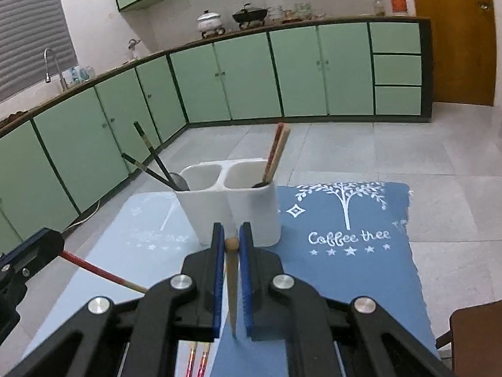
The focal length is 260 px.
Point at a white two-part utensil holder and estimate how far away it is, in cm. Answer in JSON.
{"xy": [221, 194], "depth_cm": 36.2}
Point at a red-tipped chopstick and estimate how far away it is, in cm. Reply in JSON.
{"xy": [207, 347], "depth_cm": 27.4}
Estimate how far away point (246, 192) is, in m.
0.343
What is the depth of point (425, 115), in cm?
155.0
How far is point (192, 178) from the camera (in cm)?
41.9
